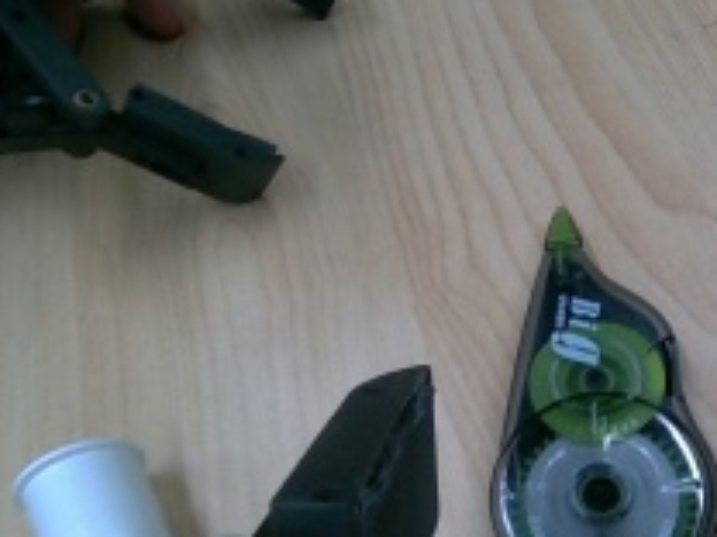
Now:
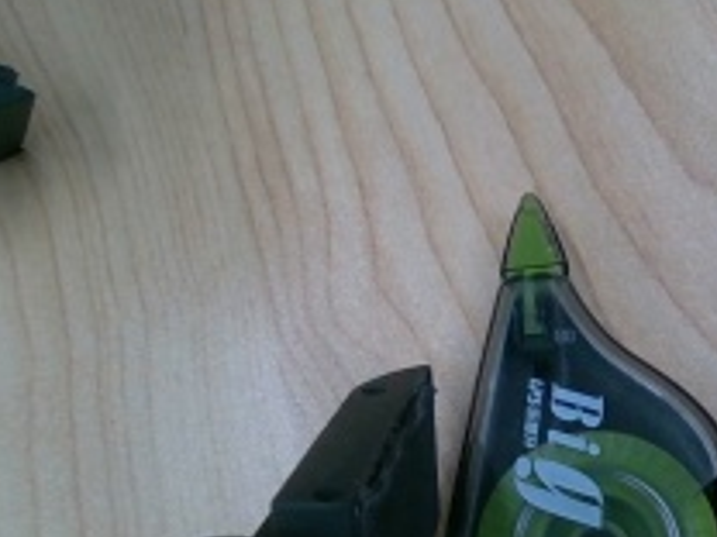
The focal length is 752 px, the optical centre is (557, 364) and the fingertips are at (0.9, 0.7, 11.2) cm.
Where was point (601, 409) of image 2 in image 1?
[599, 309]
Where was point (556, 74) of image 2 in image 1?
[578, 150]
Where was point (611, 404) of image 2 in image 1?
[604, 307]
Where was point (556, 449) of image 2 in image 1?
[574, 328]
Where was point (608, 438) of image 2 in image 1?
[603, 323]
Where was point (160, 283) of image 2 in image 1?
[345, 266]
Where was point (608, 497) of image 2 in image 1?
[604, 351]
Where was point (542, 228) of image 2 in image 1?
[568, 222]
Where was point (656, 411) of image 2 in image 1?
[630, 312]
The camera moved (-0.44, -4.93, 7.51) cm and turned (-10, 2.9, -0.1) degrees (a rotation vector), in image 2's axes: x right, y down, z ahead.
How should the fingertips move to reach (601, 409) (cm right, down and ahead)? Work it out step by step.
In image 1: (599, 309)
Lens distortion: small
Corrected for the turn = (599, 309) rotated by (10, -2.9, 0.1) degrees = (562, 174)
Disparity in y = 174 − 409 = -235 px
Pixels from centre = 174 − 364 = -190 px
Depth = (focal length × move down − pixels from centre × move ahead) ÷ disparity = (752 × (-4.93) − (-190) × 7.51) ÷ (-235) = (-3707.36 − (-1426.9)) ÷ (-235) = -2280.46 ÷ (-235) = 9.7 cm
Right of the camera = (x − centre x) × depth ÷ focal length = (601 − 557) × 9.7 ÷ 752 = 0.6 cm
Down from the camera = (y − centre y) × depth ÷ focal length = (409 − 364) × 9.7 ÷ 752 = 0.6 cm
From the fingertips = (right, down, depth) − fingertips = (0.6, 0.6, 9.7) − (0.9, 0.7, 11.2) = (-0.3, -0.1, -1.5) cm
Between the fingers? yes
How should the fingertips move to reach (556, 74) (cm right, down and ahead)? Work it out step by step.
In image 1: (578, 150)
Lens distortion: small
Corrected for the turn = (578, 150) rotated by (10, -2.9, 0.1) degrees = (540, -1)
Disparity in y = -1 − 74 = -75 px
Pixels from centre = -1 − 364 = -365 px
Depth = (focal length × move down − pixels from centre × move ahead) ÷ disparity = (752 × (-4.93) − (-365) × 7.51) ÷ (-75) = (-3707.36 − (-2741.15)) ÷ (-75) = -966.21 ÷ (-75) = 12.9 cm
Right of the camera = (x − centre x) × depth ÷ focal length = (556 − 557) × 12.9 ÷ 752 = 0.0 cm
Down from the camera = (y − centre y) × depth ÷ focal length = (74 − 364) × 12.9 ÷ 752 = -5.0 cm
From the fingertips = (right, down, depth) − fingertips = (0.0, -5.0, 12.9) − (0.9, 0.7, 11.2) = (-0.9, -5.7, 1.7) cm
Between the fingers? no
